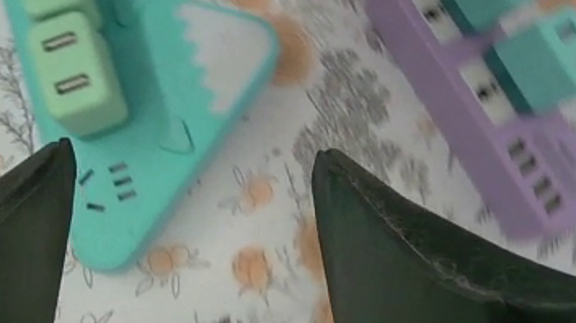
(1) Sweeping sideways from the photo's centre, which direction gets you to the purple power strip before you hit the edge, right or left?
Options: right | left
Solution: right
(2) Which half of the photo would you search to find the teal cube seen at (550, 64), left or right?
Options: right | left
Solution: right
